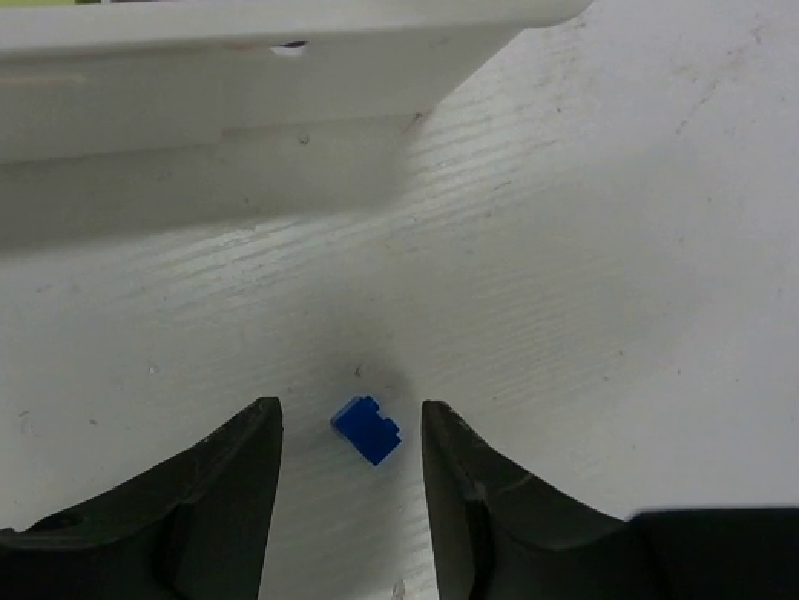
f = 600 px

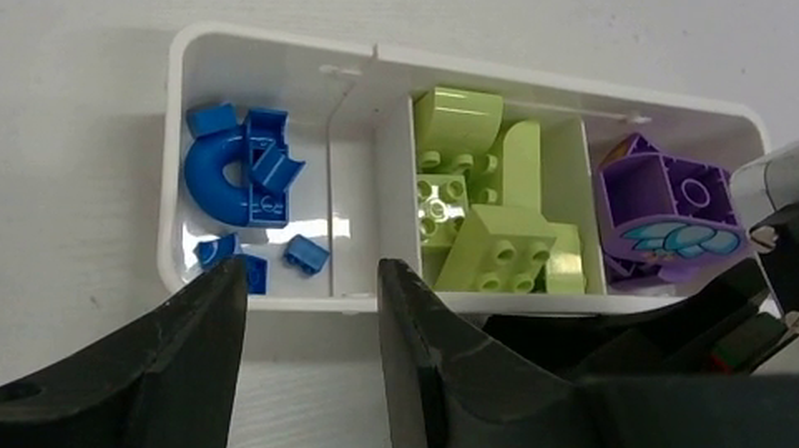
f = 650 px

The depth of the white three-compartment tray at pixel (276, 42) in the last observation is twenty-three centimetres.
